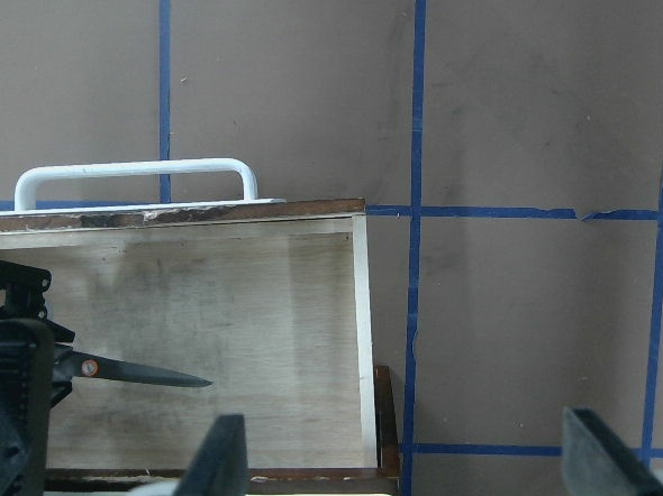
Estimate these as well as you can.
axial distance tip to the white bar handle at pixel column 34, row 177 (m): 0.205
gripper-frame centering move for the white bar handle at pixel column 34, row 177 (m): left 0.239, then up 0.075
